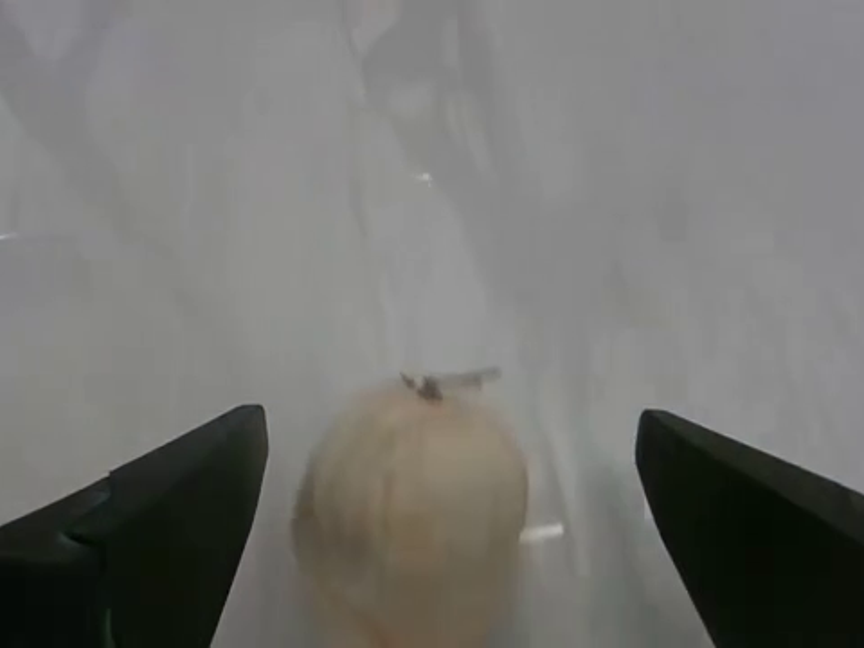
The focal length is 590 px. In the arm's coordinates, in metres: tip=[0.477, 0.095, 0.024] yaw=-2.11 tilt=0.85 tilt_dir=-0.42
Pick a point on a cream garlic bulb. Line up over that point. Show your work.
Cream garlic bulb: at (407, 504)
Going straight down, the gripper lands at: (459, 427)
Offset right in the picture ≈ -0.009 m
Offset up in the picture ≈ -0.017 m
Picture right, in the arm's axes = (cos(yaw), sin(yaw)) = (cos(-2.11), sin(-2.11)) = (-0.513, -0.858)
Picture up, in the arm's axes = (-sin(yaw), cos(yaw)) = (0.858, -0.513)
Move = offset right · picture right + offset up · picture up = -0.009 · (-0.513, -0.858) + (-0.017) · (0.858, -0.513) = (-0.010, 0.016) m
New position = tip + move = (0.477, 0.095) + (-0.010, 0.016) = (0.467, 0.111) m
Distance to move = √((-0.010)² + 0.016²) = 0.019 m
Already lined up (within 0.02 m)? 0.019 < 0.02, so yes
